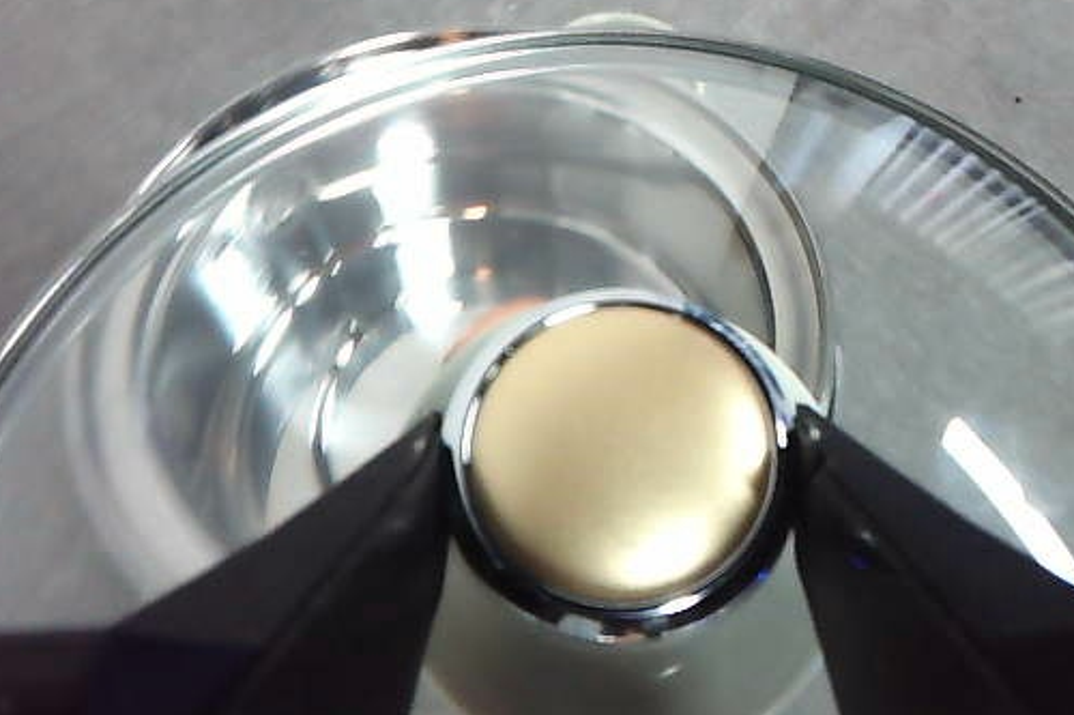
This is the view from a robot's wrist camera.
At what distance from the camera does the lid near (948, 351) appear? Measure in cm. 46.7 cm
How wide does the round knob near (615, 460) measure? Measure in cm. 4.2 cm
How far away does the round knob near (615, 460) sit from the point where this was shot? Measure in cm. 11.1 cm
